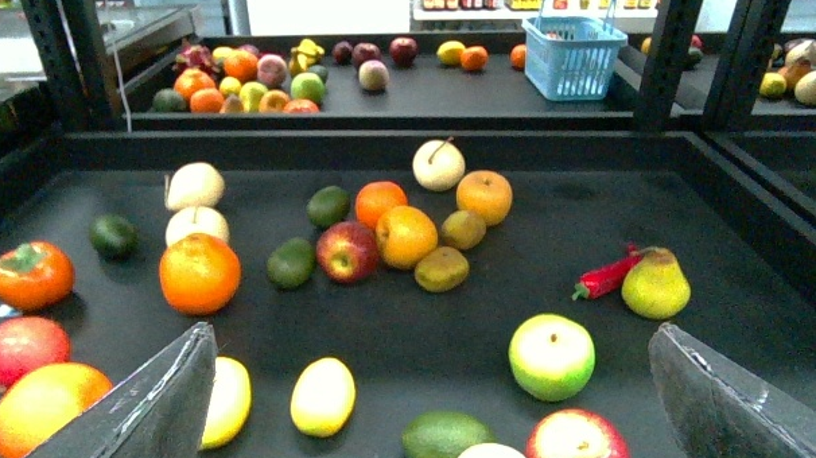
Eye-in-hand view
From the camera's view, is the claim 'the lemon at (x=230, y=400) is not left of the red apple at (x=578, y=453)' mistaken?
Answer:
yes
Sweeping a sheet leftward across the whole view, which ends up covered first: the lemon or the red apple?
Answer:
the red apple
